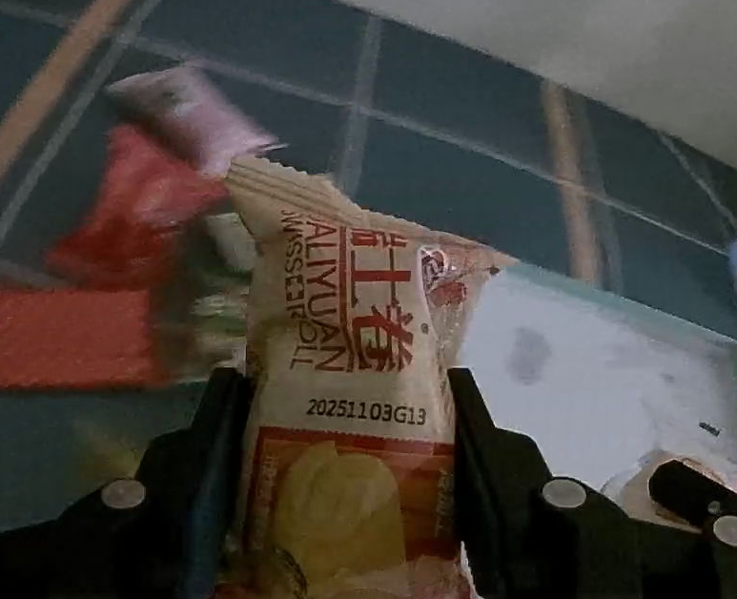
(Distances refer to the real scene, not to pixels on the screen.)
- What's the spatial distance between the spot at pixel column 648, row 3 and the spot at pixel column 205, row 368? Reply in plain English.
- Around 0.537 m.
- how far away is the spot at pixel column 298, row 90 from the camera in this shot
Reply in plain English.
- The camera is 0.432 m from the spot at pixel column 298, row 90.
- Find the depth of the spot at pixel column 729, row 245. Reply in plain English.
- 0.559 m or so.
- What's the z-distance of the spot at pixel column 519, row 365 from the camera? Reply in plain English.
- Approximately 0.372 m.
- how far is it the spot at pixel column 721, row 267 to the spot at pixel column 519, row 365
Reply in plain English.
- Roughly 0.321 m in a straight line.
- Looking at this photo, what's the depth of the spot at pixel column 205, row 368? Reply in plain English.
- The depth is 0.287 m.
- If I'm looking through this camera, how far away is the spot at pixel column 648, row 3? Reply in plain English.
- About 0.492 m.
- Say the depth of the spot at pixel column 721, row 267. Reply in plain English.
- I'd estimate 0.532 m.
